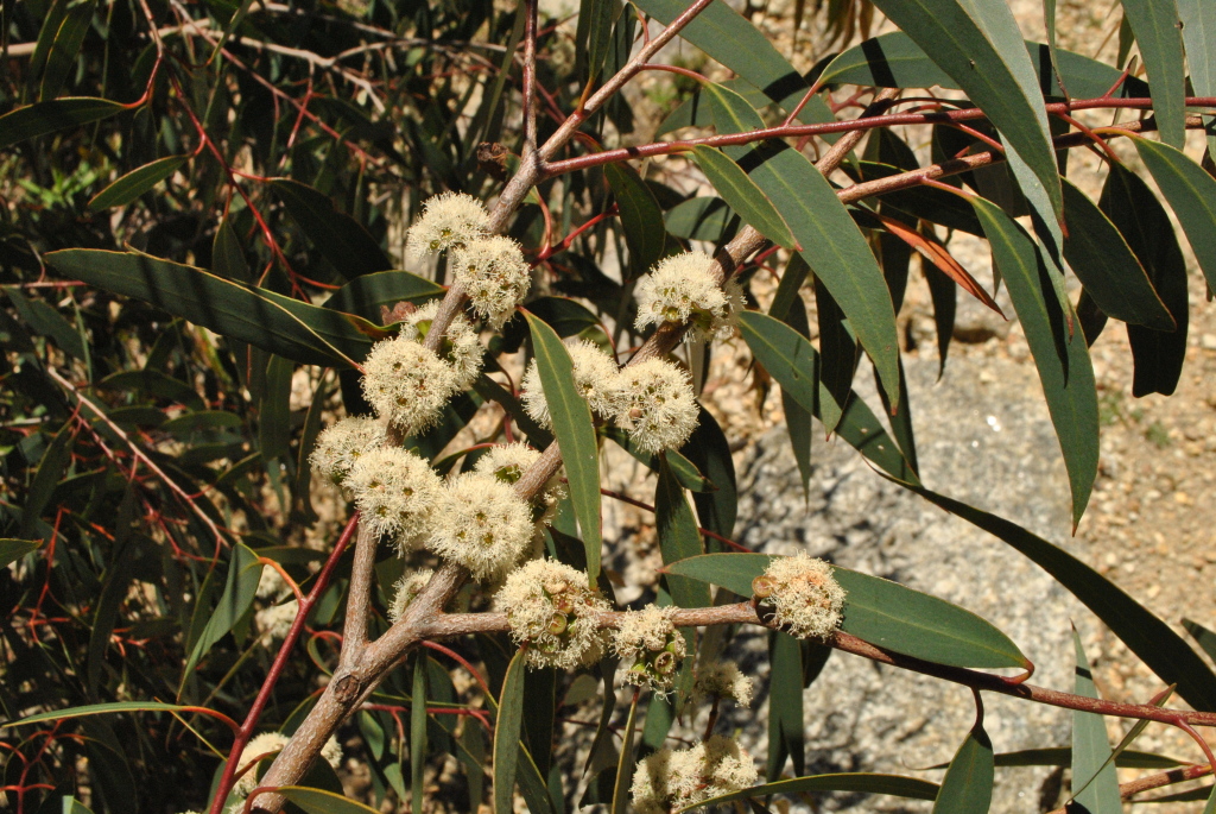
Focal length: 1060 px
What's the real length of the green leaf near [882, 614], longest dimension?
About 0.089m

what is distance of the white fluffy flower near [553, 614] to the camera
About 0.244m

How long is the cream flower cluster near [625, 397]?
About 0.044m

Give the 3D distance separating the green leaf near [882, 614] and the white fluffy flower near [553, 614].
About 0.078m

how wide would u say the green leaf near [882, 614] is
About 0.015m

